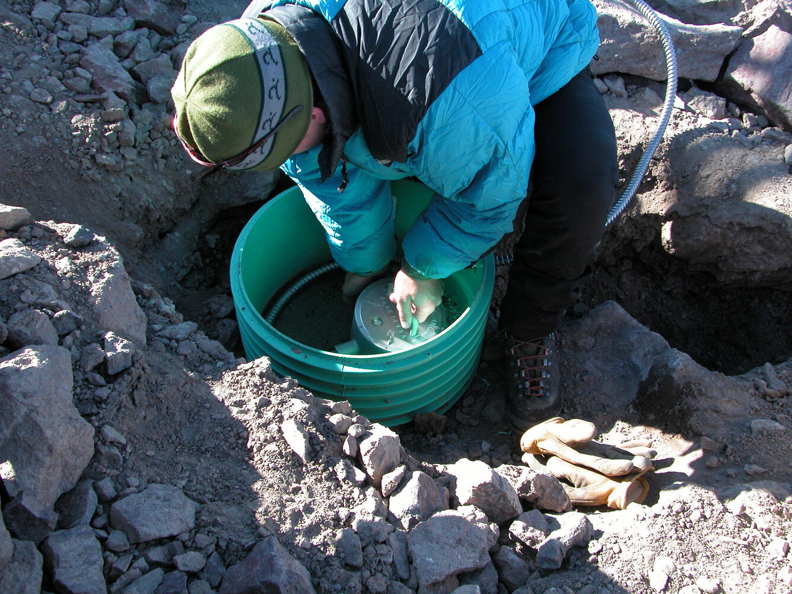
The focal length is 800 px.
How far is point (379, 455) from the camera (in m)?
1.449
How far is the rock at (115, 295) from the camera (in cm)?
155.0
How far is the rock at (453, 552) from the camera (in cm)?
137.8
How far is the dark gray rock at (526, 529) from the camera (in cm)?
137.5
